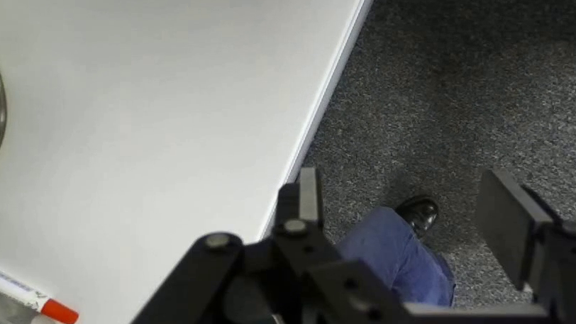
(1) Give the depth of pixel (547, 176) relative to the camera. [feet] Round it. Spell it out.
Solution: Five feet.
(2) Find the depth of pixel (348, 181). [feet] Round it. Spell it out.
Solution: Five feet.
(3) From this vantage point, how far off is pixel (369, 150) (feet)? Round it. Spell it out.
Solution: Five feet.
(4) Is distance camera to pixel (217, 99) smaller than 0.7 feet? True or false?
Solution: False.
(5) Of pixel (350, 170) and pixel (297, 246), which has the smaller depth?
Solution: Pixel (297, 246).
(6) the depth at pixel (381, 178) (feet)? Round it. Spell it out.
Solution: Five feet.
